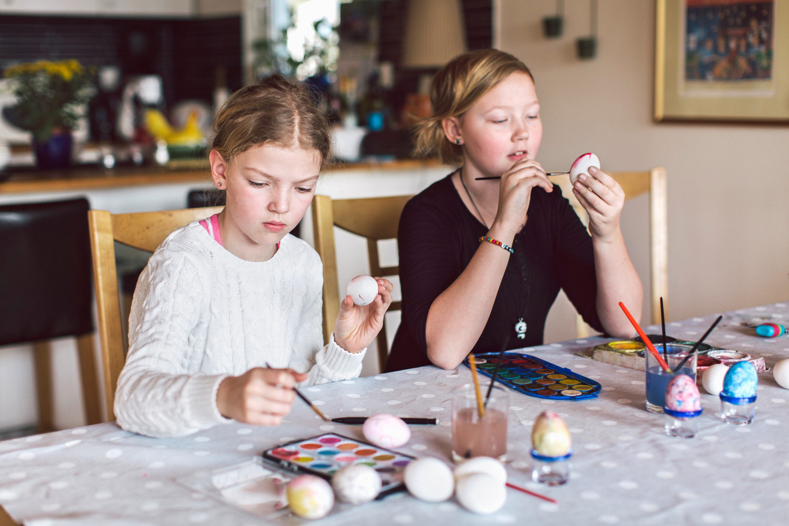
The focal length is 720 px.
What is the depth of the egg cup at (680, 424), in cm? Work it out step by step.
Edge pixels: (664, 410), (701, 410)
True size across the line of sight ≈ 4.6 cm
Size in pixels = 701 - 664 = 37 px
Depth = focal length · true size / size in pixels = 720 · 4.6 / 37 = 89.5 cm
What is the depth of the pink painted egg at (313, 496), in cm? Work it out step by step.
Edge pixels: (286, 496), (334, 496)
True size across the line of sight ≈ 4.6 cm
Size in pixels = 334 - 286 = 48 px
Depth = focal length · true size / size in pixels = 720 · 4.6 / 48 = 69.0 cm
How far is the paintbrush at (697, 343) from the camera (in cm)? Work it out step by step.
Edge pixels: (722, 315), (674, 372)
True size across the line of sight ≈ 10.0 cm
Size in pixels = √((722 - 674)² + (372 - 315)²) = 75 px
Depth = focal length · true size / size in pixels = 720 · 10.0 / 75 = 96.0 cm
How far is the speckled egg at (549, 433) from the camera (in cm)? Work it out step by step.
Edge pixels: (550, 410), (550, 456)
True size across the line of sight ≈ 4.9 cm
Size in pixels = 456 - 410 = 46 px
Depth = focal length · true size / size in pixels = 720 · 4.9 / 46 = 76.7 cm
